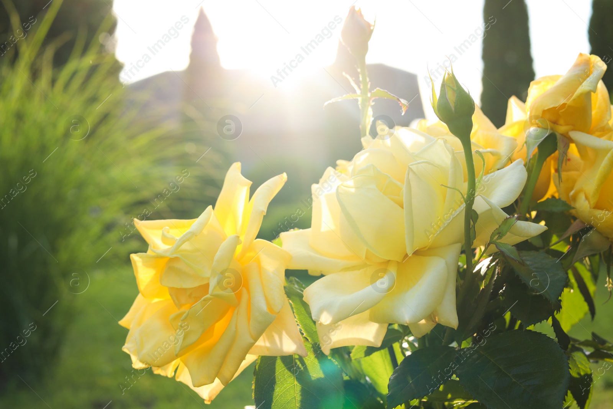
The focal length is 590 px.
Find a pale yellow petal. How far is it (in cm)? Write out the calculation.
Location: (378, 203)
Opposite edges: (358, 174), (398, 260)
Apparent size = √((398 − 358)² + (260 − 174)²) = 95 px
Actual size ≈ 4.0 cm
Depth = focal length × actual size / apparent size = 590 × 4.0 / 95 = 24.8 cm
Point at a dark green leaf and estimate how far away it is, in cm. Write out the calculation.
Location: (301, 309)
Opposite edges: (289, 277), (315, 344)
Apparent size = √((315 − 289)² + (344 − 277)²) = 72 px
Actual size ≈ 3.5 cm
Depth = focal length × actual size / apparent size = 590 × 3.5 / 72 = 28.7 cm
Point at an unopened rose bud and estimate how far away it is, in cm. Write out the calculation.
Location: (454, 107)
Opposite edges: (445, 74), (464, 137)
Apparent size = √((464 − 445)² + (137 − 74)²) = 66 px
Actual size ≈ 2.7 cm
Depth = focal length × actual size / apparent size = 590 × 2.7 / 66 = 24.1 cm
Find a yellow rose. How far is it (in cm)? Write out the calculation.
Location: (395, 237)
Opposite edges: (314, 317), (520, 161)
Apparent size = √((520 − 314)² + (317 − 161)²) = 258 px
Actual size ≈ 11.0 cm
Depth = focal length × actual size / apparent size = 590 × 11.0 / 258 = 25.2 cm
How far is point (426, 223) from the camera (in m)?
0.247
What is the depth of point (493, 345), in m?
0.257
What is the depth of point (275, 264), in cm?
26.8
